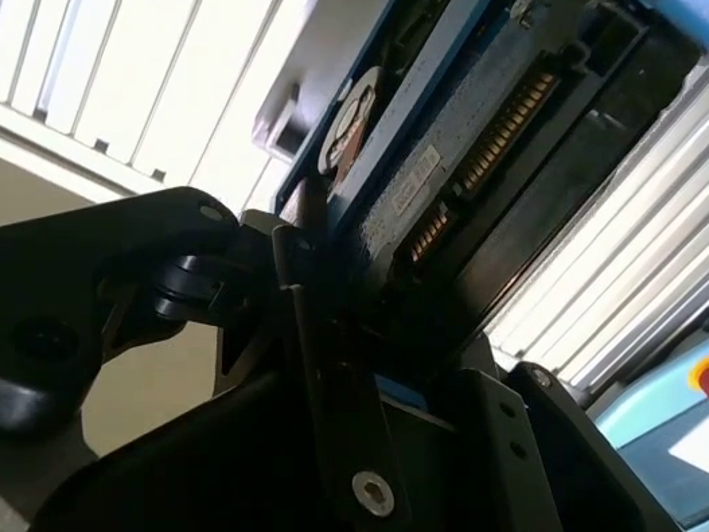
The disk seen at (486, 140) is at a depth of 10.2 centimeters.
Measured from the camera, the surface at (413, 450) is 9.0 centimeters away.
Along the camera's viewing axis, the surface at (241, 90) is 32.7 centimeters out.
